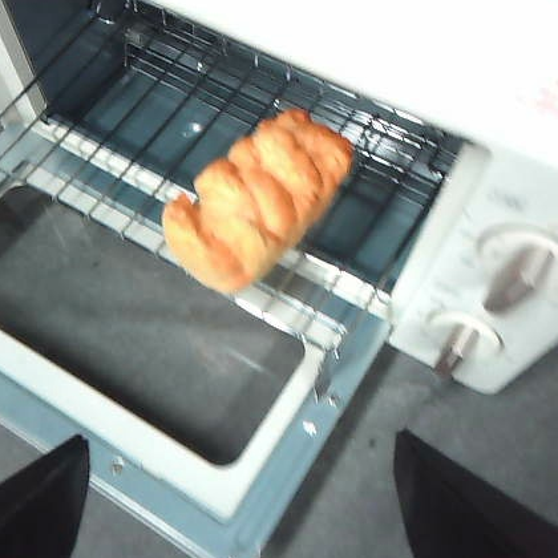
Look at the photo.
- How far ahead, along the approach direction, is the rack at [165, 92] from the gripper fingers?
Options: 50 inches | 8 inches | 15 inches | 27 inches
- 15 inches
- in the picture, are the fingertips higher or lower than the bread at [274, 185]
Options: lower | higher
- lower
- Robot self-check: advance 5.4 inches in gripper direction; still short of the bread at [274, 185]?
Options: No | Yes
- Yes
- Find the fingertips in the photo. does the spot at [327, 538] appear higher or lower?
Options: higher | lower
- lower
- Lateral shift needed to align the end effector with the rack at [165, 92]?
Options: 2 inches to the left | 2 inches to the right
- 2 inches to the left
